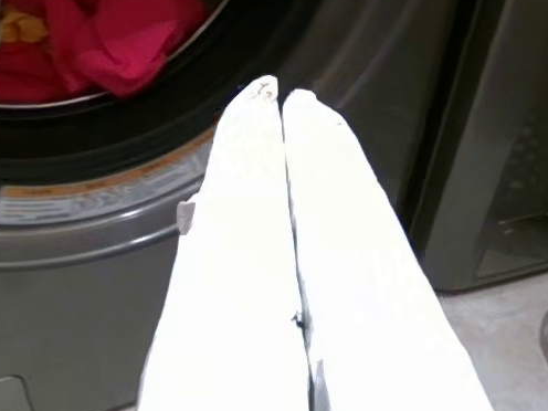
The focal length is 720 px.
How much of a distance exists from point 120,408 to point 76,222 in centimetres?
30.1

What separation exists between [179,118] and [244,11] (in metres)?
0.113

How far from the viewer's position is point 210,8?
0.673 meters

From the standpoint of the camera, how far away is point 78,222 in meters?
0.613

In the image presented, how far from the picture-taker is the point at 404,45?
614 mm

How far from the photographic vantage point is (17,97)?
640 millimetres

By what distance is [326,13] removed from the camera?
593 mm

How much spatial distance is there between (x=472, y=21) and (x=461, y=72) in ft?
0.222

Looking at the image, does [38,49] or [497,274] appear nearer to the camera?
[38,49]

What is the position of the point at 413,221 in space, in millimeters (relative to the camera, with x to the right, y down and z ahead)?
(165, 18, 891)

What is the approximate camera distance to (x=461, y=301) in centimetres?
96.2

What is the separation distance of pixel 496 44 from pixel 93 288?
1.408 ft

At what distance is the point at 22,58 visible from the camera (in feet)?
2.192

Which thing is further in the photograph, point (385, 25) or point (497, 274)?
point (497, 274)

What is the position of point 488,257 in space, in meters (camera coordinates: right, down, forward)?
(0.259, 0.063, 0.914)

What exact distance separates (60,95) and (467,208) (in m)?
0.464

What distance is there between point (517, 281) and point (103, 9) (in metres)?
0.653

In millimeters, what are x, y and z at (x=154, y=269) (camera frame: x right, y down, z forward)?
(-112, 58, 667)

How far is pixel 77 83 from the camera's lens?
63.5 centimetres

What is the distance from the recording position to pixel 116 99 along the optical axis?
636 millimetres
